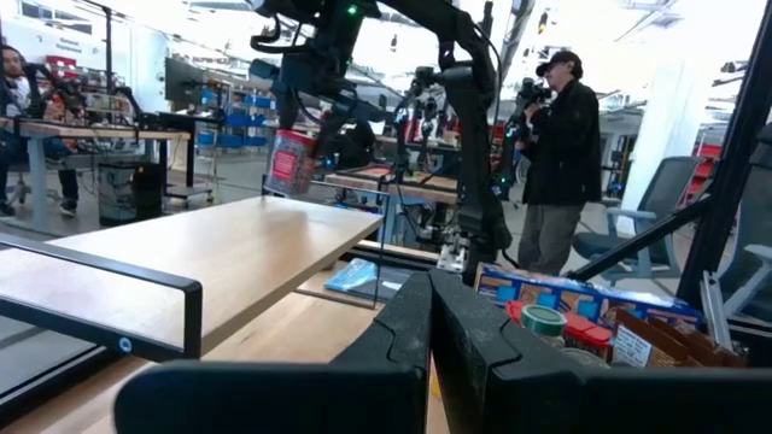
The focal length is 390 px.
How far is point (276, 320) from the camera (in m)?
0.53
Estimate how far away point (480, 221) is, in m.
0.71
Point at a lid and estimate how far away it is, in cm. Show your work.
Pixel: (543, 320)
Opposite edges: (521, 315), (565, 326)
Size in pixels = sqrt((565 - 521)^2 + (326 - 315)^2) = 45 px
Physical size: about 4.2 cm
Distance from the camera = focal length * physical size / size in pixels = 390 * 4.2 / 45 = 36.4 cm
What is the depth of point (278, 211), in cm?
51.8
